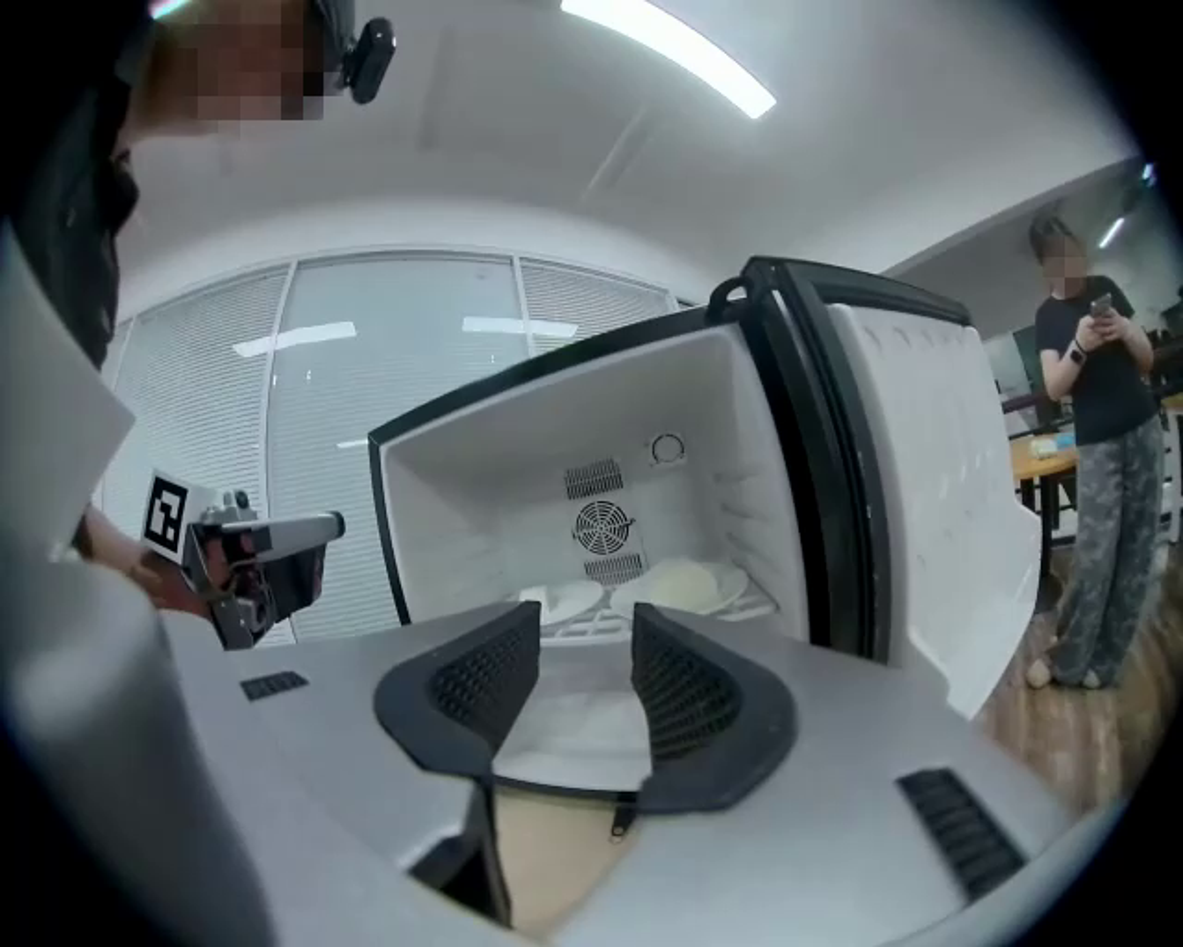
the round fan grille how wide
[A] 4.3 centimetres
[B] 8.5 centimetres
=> B
